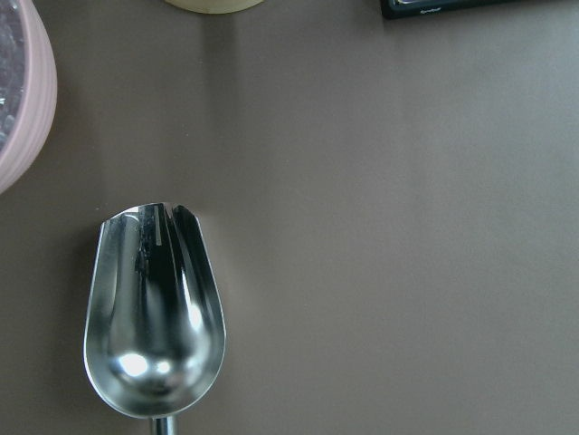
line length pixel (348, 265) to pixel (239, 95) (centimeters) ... 16
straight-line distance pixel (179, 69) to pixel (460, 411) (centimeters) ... 35
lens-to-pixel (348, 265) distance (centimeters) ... 33
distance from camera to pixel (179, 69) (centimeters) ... 32
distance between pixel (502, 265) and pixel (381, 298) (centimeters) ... 10
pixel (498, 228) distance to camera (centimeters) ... 34
